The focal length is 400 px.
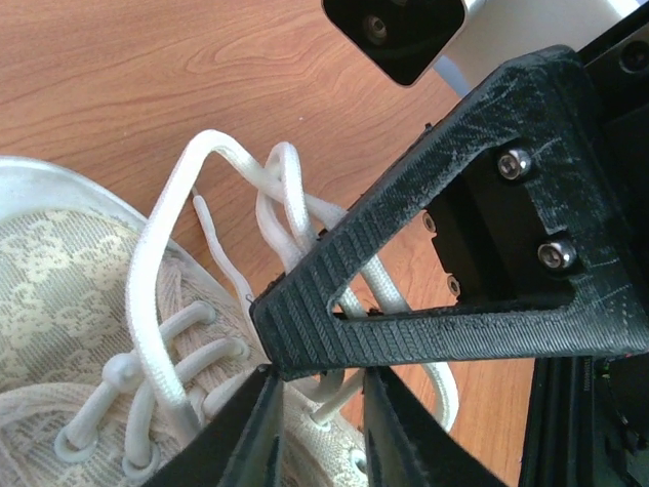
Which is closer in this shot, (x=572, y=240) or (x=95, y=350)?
(x=572, y=240)

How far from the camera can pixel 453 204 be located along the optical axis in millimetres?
108

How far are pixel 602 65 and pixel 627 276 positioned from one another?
0.04 metres

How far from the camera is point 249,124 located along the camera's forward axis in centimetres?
25.5

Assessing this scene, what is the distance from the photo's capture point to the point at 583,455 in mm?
271

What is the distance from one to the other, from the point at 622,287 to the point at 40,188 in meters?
0.15

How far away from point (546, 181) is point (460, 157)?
18 millimetres

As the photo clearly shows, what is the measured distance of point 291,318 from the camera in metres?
0.08

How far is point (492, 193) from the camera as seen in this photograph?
91 mm

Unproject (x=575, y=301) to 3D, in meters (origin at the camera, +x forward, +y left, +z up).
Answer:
(0.079, -0.050, -0.012)

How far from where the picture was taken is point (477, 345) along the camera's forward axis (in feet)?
0.26

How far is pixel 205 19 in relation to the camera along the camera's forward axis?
0.28 meters

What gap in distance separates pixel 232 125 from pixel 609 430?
0.34 metres

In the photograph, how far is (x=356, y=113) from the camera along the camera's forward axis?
1.095ft

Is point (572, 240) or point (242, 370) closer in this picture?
point (572, 240)

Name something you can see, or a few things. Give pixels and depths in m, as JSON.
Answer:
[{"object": "shoe", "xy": [58, 264], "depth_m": 0.119}]

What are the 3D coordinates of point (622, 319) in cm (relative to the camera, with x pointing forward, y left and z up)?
(7.9, -5.9, -1.5)

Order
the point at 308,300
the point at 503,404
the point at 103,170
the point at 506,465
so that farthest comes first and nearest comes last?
the point at 503,404
the point at 506,465
the point at 103,170
the point at 308,300
